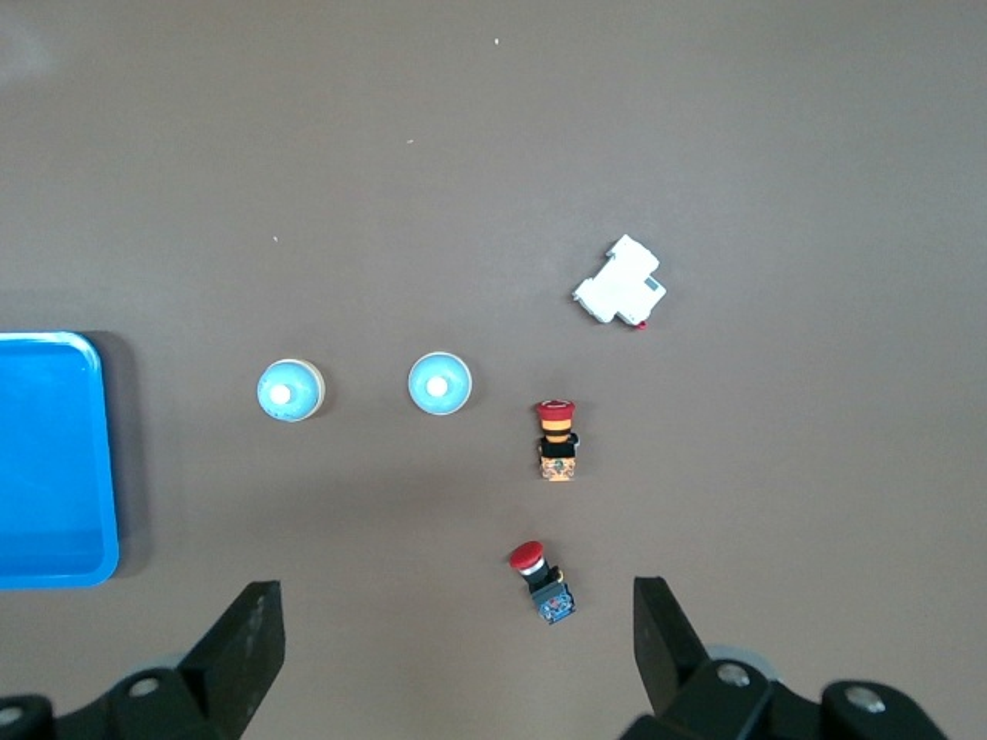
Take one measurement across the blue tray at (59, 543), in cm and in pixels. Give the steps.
Actual size ≈ 26.2 cm
Opposite edges: (59, 332), (59, 586)
Size in pixels = 586 - 332 = 254 px
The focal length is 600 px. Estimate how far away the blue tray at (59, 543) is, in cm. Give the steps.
Distance = focal length · actual size / size in pixels = 600 · 26.2 / 254 = 61.9 cm
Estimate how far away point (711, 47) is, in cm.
57.9
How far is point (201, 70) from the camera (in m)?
0.588
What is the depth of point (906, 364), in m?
0.606
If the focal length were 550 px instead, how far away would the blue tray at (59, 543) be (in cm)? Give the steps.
Distance = focal length · actual size / size in pixels = 550 · 26.2 / 254 = 56.7 cm
